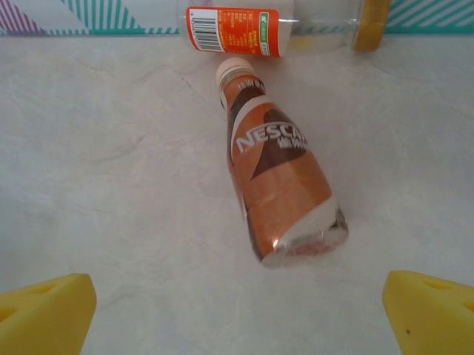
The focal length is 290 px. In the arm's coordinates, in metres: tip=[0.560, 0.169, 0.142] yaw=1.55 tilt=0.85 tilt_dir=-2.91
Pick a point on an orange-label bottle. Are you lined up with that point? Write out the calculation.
Orange-label bottle: at (237, 30)
Spot straight below the gripper: (286, 287)
Error right in the image ≈ -0.018 m
Error up in the image ≈ 0.187 m
Image right, in the arm's axes = (cos(yaw), sin(yaw)) = (cos(1.55), sin(1.55)) = (0.021, 1.000)
Image up, in the arm's axes = (-sin(yaw), cos(yaw)) = (-1.000, 0.021)
Move = error right × image right + error up × image up = -0.018 × (0.021, 1.000) + 0.187 × (-1.000, 0.021) = (-0.187, -0.014) m
Target = tip + move = (0.560, 0.169) + (-0.187, -0.014) = (0.373, 0.155) m
Length of the move = √((-0.187)² + (-0.014)²) = 0.188 m
Lined up (within 0.02 m)? 0.188 ≥ 0.02, so no
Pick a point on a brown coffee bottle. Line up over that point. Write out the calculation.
Brown coffee bottle: at (281, 186)
Spot straight below the gripper: (286, 287)
Error right in the image ≈ 0.009 m
Error up in the image ≈ 0.052 m
Image right, in the arm's axes = (cos(yaw), sin(yaw)) = (cos(1.55), sin(1.55)) = (0.021, 1.000)
Image up, in the arm's axes = (-sin(yaw), cos(yaw)) = (-1.000, 0.021)
Move = error right × image right + error up × image up = 0.009 × (0.021, 1.000) + 0.052 × (-1.000, 0.021) = (-0.052, 0.010) m
Target = tip + move = (0.560, 0.169) + (-0.052, 0.010) = (0.508, 0.179) m
Length of the move = √((-0.052)² + 0.010²) = 0.053 m
Lined up already (within 0.02 m)? 0.053 ≥ 0.02, so no
